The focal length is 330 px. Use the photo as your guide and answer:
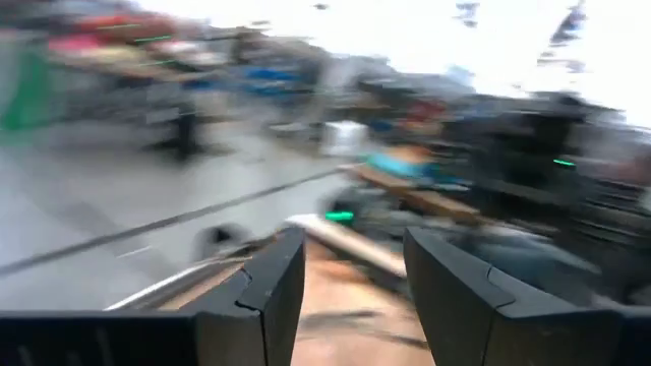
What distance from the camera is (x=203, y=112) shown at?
356.5 cm

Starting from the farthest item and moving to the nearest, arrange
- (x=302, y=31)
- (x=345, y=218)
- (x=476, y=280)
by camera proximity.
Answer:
1. (x=302, y=31)
2. (x=345, y=218)
3. (x=476, y=280)

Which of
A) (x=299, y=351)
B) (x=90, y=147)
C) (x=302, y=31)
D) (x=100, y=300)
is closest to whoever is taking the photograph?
(x=299, y=351)

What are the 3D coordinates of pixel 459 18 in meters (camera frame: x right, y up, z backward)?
(1.682, 2.133, -4.171)

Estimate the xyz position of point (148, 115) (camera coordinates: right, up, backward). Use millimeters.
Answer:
(-2116, 830, -3855)

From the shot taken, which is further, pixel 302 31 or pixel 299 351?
pixel 302 31

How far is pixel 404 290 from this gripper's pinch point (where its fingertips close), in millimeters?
645

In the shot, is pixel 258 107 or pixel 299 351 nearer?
pixel 299 351

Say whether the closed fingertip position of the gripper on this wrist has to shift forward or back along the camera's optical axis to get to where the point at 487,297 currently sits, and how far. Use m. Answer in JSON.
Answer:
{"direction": "back", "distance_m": 0.048}

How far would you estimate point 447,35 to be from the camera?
167.07 inches

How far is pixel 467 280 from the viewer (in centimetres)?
6.9

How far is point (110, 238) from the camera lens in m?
2.043

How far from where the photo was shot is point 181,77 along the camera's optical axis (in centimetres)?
390.9

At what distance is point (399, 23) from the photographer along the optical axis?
171.01 inches

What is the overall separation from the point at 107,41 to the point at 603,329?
4092 mm

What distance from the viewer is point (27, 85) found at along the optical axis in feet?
9.081

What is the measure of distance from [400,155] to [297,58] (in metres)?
3.072

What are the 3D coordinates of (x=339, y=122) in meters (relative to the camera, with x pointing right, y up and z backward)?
(0.171, 0.931, -4.855)

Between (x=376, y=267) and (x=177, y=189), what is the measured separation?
8.739 ft

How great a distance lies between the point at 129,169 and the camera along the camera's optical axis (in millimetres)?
3093

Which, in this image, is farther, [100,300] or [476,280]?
[100,300]

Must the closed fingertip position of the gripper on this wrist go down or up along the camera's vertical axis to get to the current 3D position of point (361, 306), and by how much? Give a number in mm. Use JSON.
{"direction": "down", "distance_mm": 208}

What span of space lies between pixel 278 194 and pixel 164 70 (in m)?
1.916

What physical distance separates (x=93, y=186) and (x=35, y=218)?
0.606 m

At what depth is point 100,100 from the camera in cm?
331.3

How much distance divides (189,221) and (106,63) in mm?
1927

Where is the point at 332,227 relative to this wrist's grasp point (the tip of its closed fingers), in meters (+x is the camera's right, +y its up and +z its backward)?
(0.002, -0.095, -0.800)
